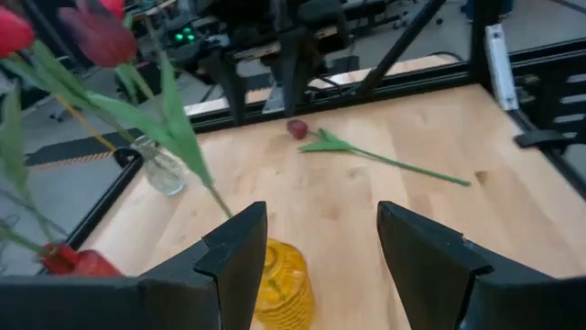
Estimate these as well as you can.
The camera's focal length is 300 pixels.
Prompt: Is the red vase seen at (66,261) rightward of where the gripper currently is?
Response: No.

Prompt: How far left or right of the fingertips is the stem seen at (462,182), in m?
Response: 0.214m right.

Prompt: How far the fingers are from the yellow vase seen at (286,302), in m?
Response: Approx. 0.175m.

Prompt: How far to go forward till I'm level with the red vase seen at (66,261), in m?
Response: Approx. 0.168m.

Prompt: How far above or below the gripper's pointing line is the red vase seen at (66,261) in the wrist camera image, in m?
Response: 0.149m down.

Prompt: What distance along the pointing axis separates the jaws from the stem seen at (462,182), in m?
Response: Approx. 0.270m.

